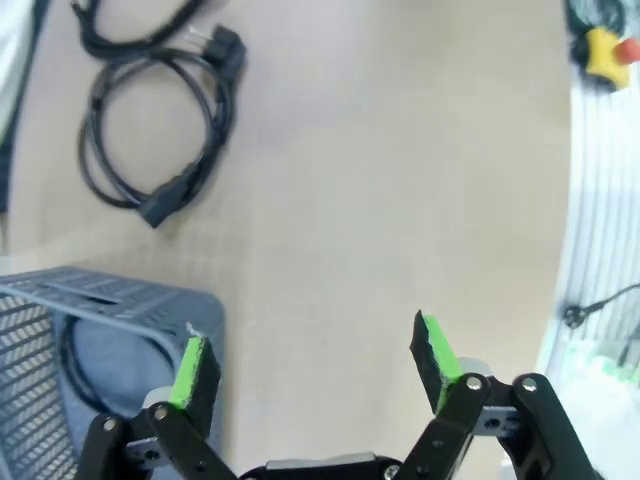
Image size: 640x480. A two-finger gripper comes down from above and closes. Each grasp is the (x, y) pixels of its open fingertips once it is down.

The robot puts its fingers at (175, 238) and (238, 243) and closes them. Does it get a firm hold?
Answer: No

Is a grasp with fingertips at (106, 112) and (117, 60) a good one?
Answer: No

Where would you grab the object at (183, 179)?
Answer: [[173, 89], [197, 47]]

